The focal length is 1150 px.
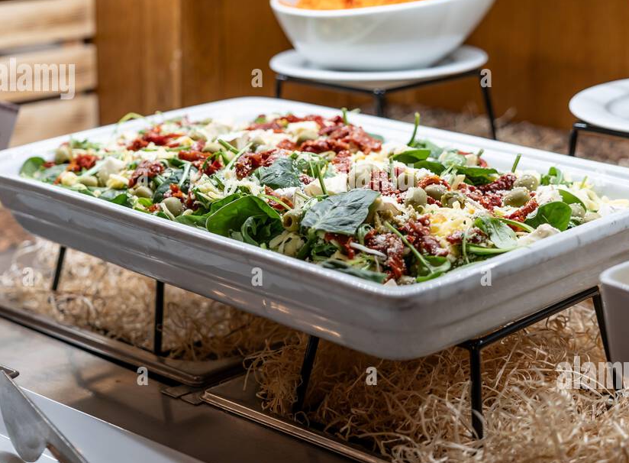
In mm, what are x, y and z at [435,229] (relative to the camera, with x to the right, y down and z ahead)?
(178, -3, 1688)

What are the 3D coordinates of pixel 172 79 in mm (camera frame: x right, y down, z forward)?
(-413, -443, 3359)

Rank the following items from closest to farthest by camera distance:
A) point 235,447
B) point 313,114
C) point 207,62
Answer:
1. point 235,447
2. point 313,114
3. point 207,62

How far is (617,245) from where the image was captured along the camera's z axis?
5.65 feet

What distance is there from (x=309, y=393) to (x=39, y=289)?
2.66 feet

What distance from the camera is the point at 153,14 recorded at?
132 inches

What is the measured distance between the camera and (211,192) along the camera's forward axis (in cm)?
190

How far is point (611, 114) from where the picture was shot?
2178 mm

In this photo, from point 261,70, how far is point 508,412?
2.00m

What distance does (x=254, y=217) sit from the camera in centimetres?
173

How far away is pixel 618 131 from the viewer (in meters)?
2.05

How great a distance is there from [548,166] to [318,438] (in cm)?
62

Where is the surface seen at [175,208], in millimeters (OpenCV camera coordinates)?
(-222, -37, 1853)

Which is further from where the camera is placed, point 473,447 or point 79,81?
point 79,81

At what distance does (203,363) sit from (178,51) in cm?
146

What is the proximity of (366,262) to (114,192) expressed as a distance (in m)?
0.60

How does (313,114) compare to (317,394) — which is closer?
(317,394)

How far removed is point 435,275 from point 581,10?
1.98m

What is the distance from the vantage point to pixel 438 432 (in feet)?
5.51

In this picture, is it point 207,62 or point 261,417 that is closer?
point 261,417

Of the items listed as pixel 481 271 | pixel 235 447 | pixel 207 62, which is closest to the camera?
pixel 481 271

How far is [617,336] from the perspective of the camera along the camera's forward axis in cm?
141

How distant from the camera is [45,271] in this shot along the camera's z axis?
2649 mm
